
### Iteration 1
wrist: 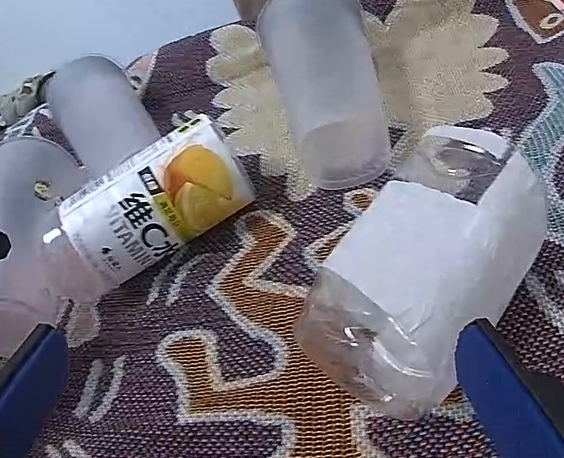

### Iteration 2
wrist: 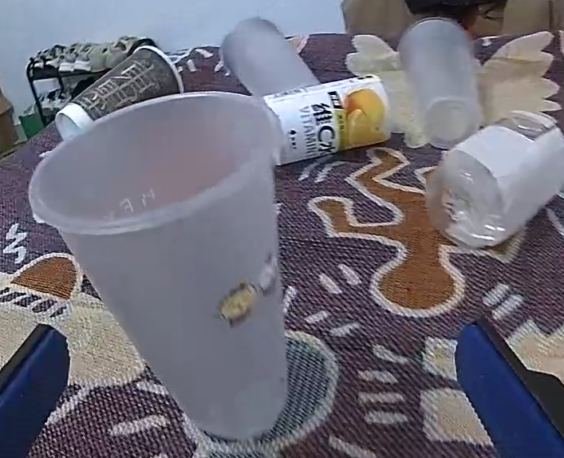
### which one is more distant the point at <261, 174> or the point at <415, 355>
point at <415, 355>

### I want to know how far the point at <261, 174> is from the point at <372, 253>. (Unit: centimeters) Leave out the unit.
19.8

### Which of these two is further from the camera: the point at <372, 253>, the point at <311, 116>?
point at <311, 116>

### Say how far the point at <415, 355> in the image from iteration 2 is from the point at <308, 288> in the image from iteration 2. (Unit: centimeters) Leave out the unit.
8.5

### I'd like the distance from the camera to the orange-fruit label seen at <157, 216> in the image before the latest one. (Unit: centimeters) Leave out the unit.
26.6

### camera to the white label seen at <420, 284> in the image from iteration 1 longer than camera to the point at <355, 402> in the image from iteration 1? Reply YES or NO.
NO.

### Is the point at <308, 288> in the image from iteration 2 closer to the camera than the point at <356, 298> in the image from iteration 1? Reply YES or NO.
NO.

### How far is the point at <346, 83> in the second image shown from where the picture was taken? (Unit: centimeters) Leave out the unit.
41.4

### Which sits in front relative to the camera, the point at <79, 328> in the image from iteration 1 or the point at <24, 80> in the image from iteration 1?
point at <79, 328> in the image from iteration 1

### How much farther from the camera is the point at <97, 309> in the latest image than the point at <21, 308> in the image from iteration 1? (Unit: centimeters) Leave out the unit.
5.0

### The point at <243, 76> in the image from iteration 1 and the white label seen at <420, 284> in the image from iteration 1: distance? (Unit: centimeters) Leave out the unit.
33.1

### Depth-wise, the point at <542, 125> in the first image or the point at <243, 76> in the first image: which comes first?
point at <542, 125> in the first image

